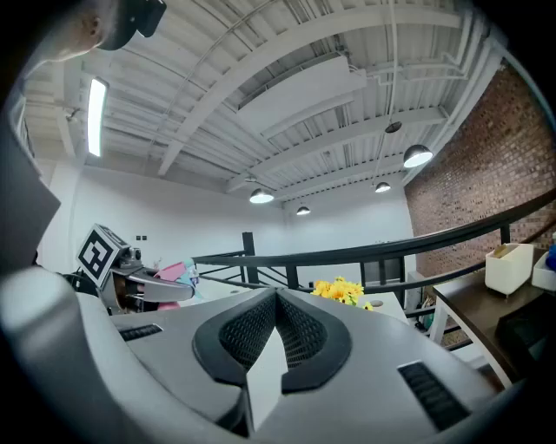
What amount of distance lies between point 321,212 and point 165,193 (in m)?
5.481

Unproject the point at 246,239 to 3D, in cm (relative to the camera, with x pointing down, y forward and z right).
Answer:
(39.0, 269.6, -65.7)

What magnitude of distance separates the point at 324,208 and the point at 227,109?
16.185ft

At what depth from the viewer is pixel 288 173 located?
3.978 meters

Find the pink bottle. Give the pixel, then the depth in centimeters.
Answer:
[175, 270], 18.6 centimeters

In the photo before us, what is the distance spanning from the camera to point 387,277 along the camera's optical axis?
4.601 metres

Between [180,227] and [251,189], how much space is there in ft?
8.923

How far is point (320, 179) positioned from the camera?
4.367m

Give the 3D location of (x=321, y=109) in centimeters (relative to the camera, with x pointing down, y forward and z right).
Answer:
(-164.1, 153.3, 63.6)

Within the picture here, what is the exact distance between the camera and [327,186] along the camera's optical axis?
17.109 feet

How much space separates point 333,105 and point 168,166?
3.409 m

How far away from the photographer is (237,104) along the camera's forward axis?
167.0 cm

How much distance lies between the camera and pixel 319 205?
5620mm

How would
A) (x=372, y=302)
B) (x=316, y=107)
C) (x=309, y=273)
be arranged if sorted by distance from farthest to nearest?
(x=309, y=273), (x=316, y=107), (x=372, y=302)

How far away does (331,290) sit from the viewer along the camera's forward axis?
1.231 feet

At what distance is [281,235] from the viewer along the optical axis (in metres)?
5.653

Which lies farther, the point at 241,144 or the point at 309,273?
the point at 309,273

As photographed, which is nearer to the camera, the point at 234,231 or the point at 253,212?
the point at 234,231
